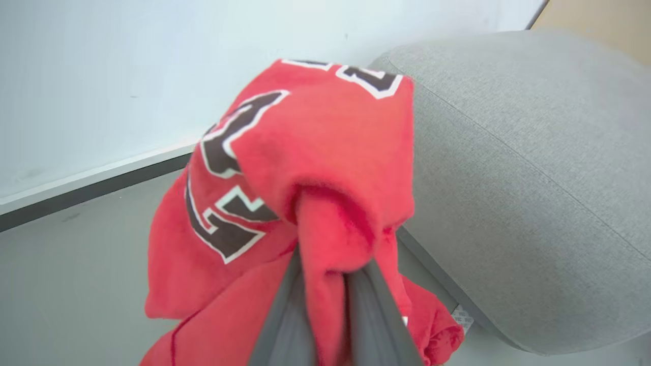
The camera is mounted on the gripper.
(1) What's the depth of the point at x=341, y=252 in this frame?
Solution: Around 6.7 centimeters
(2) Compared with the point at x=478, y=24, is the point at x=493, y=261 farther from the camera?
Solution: No
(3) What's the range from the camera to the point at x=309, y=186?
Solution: Around 6.8 centimeters
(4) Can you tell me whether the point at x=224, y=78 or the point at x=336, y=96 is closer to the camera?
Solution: The point at x=336, y=96
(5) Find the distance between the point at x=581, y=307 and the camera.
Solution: Around 28.8 centimeters
